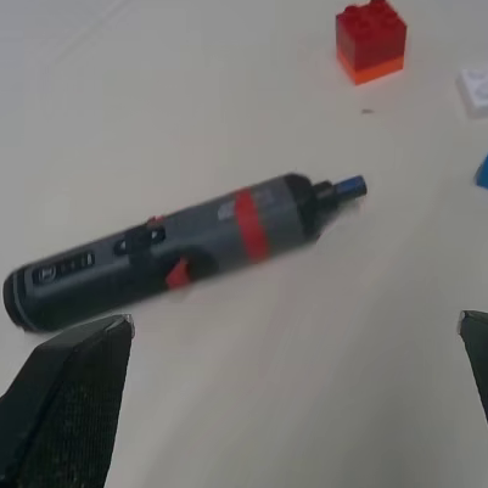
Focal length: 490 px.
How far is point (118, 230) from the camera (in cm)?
27.3
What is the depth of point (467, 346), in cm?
10.2
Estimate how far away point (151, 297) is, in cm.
24.5
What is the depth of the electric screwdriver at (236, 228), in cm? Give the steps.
Actual span ≈ 17.6 cm
Opposite edges: (5, 306), (365, 186)
Apparent span = √((365 - 5)² + (306 - 186)²) = 379 px
Depth = focal length × actual span / apparent span = 490 × 17.6 / 379 = 22.8 cm
